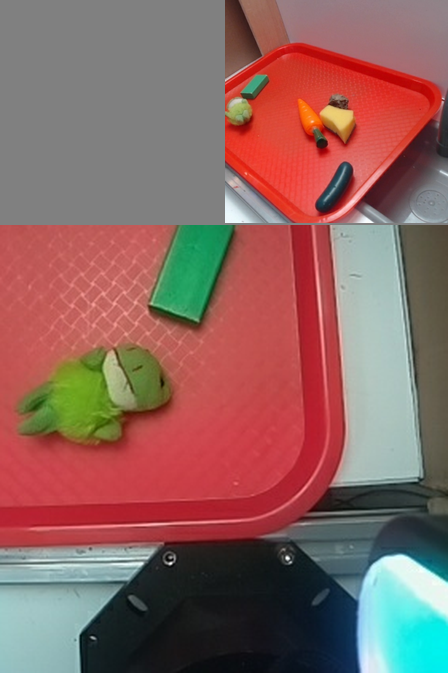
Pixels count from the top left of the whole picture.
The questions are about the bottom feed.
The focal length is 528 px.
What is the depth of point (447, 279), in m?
0.254
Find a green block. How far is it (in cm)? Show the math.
Pixel: (195, 264)
Opposite edges: (167, 254), (219, 272)
Span in pixels = sqrt((219 - 167)**2 + (272 - 254)**2) = 55 px
Actual span ~ 3.0 cm
Distance = focal length * actual span / span in pixels = 528 * 3.0 / 55 = 28.8 cm
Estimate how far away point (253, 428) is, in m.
0.290
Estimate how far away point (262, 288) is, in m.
0.297
